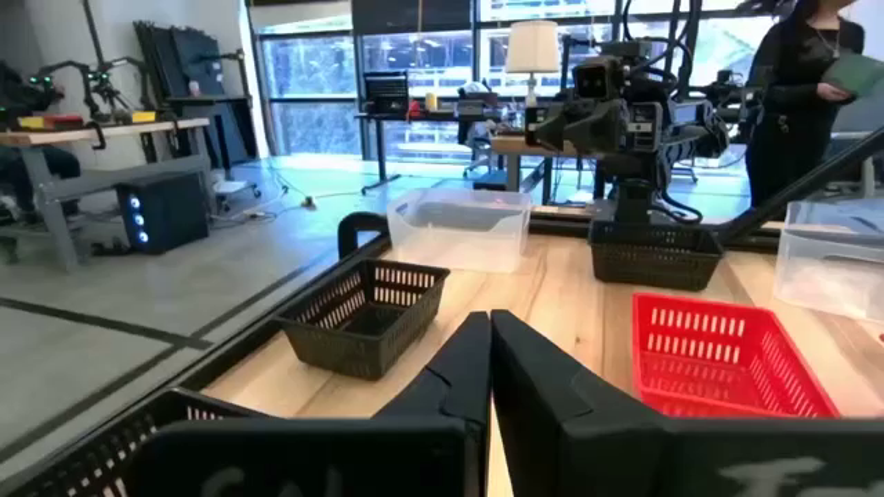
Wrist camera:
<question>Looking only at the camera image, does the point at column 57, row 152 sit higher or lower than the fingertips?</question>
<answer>The point at column 57, row 152 is higher in the camera image.</answer>
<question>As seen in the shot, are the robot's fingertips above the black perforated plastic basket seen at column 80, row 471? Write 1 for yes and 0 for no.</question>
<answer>1.</answer>
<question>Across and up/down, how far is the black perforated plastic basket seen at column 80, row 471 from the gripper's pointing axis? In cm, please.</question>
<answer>Shift 23.6 cm to the left and 16.5 cm down.</answer>
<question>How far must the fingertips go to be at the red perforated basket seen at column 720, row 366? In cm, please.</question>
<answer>About 38.2 cm straight-line.</answer>
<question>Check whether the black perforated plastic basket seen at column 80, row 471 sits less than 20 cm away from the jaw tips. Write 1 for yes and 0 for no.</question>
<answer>0</answer>
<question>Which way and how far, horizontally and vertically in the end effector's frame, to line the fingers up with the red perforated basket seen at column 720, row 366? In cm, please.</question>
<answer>The in-plane displacement from the gripper axis to the red perforated basket seen at column 720, row 366 amounts to 23.5 cm to the right and 17.6 cm down.</answer>
